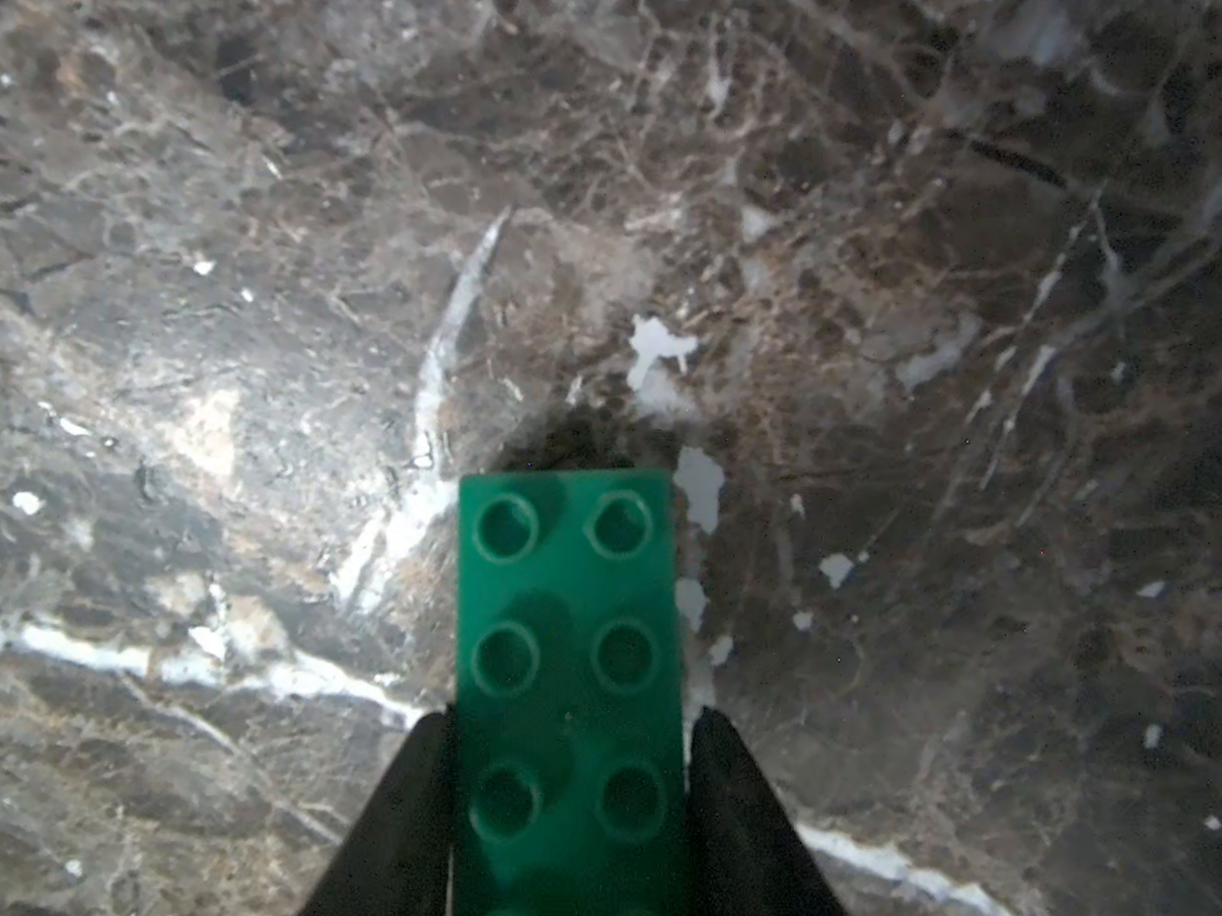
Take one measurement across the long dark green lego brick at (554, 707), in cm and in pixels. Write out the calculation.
Actual span ≈ 3.0 cm
Edges: (456, 710), (679, 704)
Span in pixels = sqrt((679 - 456)^2 + (710 - 704)^2) = 223 px
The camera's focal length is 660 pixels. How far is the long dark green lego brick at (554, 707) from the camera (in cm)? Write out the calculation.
Depth = focal length * actual span / span in pixels = 660 * 3.0 / 223 = 8.9 cm
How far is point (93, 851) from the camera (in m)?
0.130
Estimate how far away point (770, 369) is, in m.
0.114
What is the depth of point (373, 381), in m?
0.116
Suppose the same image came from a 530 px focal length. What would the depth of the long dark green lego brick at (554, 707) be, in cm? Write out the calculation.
Depth = focal length * actual span / span in pixels = 530 * 3.0 / 223 = 7.1 cm
